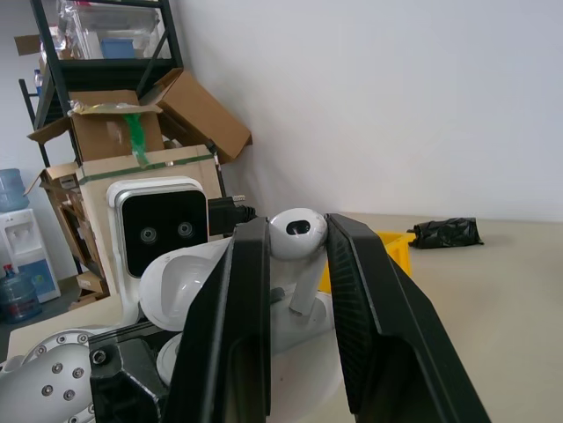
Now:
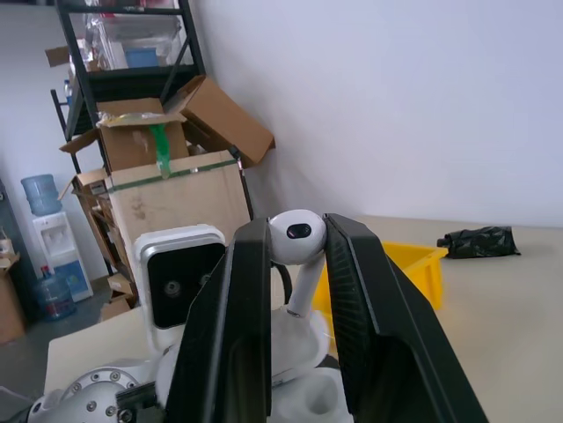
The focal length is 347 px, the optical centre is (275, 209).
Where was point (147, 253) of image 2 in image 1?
[121, 198]
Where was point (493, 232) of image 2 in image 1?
[459, 222]
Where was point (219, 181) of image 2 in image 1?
[195, 176]
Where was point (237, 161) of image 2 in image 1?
[214, 156]
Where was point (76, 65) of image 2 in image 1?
[47, 53]
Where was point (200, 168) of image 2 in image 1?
[175, 162]
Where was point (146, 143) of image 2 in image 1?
[120, 134]
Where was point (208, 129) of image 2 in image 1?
[184, 122]
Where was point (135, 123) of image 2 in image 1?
[108, 112]
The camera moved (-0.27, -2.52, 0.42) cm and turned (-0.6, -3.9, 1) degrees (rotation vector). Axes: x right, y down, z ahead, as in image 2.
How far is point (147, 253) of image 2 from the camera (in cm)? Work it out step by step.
Same point in image 1: (121, 198)
Lens distortion: small
Corrected for the turn = (121, 198) rotated by (0.6, 3.9, -1) degrees = (148, 197)
Shift in y = 197 - 253 = -56 px
Pixels from centre = 197 - 209 = -12 px
Depth = (focal length · move down - pixels from centre · move ahead) / shift = (347 · (-2.52) - (-12) · 0.42) / (-56) = (-874.44 - (-5.04)) / (-56) = -869.4 / (-56) = 15.5 cm
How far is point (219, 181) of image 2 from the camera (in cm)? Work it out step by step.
Same point in image 1: (195, 176)
Lens distortion: small
Corrected for the turn = (195, 176) rotated by (0.6, 3.9, -1) degrees = (219, 174)
Shift in y = 174 - 181 = -7 px, too small to triangulate
Depth by eye ≈ 111.7 cm
